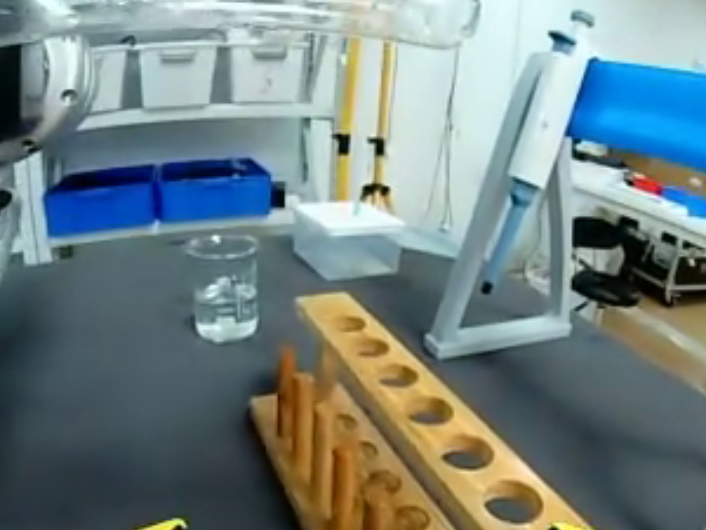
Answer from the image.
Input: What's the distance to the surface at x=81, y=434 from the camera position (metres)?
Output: Its depth is about 0.295 metres.
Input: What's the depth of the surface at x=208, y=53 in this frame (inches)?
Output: 61.1 inches or so.
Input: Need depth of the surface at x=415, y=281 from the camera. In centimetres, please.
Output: Depth: 60.1 centimetres.
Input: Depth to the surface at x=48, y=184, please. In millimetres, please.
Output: It's roughly 1803 millimetres from the lens.
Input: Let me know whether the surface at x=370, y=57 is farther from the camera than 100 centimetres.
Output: Yes
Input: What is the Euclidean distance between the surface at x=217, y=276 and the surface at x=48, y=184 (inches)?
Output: About 73.0 inches, straight-line.
